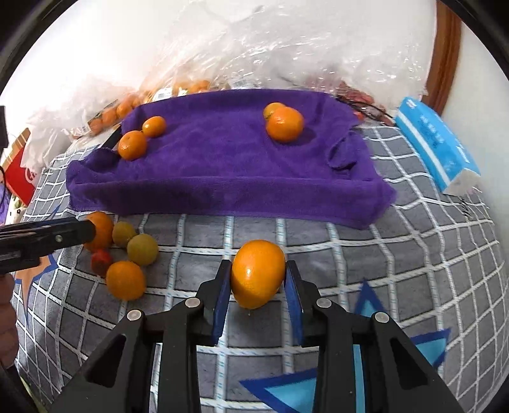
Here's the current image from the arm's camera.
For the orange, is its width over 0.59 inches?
yes
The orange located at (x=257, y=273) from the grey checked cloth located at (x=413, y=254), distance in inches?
5.3 inches
